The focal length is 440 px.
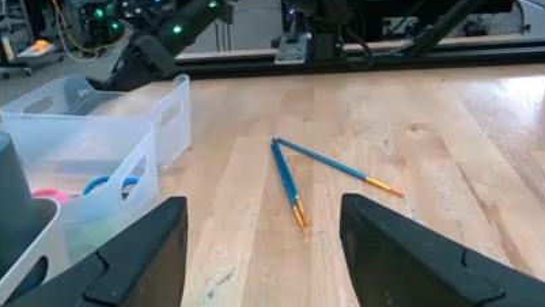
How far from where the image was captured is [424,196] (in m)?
0.42

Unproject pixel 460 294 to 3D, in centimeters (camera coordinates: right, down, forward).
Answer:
(2.6, 1.9, 6.5)

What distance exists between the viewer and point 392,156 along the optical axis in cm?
48.4

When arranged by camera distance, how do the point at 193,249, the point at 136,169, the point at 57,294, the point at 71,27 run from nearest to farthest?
the point at 57,294, the point at 193,249, the point at 136,169, the point at 71,27

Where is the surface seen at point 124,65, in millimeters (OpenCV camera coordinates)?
(-197, -116, 560)

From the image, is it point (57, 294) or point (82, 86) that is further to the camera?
point (82, 86)

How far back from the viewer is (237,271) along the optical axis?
34.1cm

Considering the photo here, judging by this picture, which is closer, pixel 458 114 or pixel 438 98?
pixel 458 114

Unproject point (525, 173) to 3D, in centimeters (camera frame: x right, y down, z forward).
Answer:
(23.4, 1.8, 44.1)

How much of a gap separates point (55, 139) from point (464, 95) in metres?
0.52

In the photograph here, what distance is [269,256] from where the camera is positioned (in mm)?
355

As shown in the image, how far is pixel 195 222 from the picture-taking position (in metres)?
0.40

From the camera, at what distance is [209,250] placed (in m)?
0.36

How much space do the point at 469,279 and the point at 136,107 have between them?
2.109ft

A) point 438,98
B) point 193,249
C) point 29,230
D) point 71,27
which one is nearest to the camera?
point 29,230

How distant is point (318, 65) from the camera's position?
73.8cm

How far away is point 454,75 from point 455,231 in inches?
15.23

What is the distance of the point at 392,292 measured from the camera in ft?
0.28

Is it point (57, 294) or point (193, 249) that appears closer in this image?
point (57, 294)

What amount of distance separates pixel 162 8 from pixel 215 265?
0.36 m

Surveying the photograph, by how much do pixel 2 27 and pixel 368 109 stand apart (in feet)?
14.70

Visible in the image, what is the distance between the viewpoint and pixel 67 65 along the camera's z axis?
3.82 metres

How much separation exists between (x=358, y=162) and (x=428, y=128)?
0.386ft
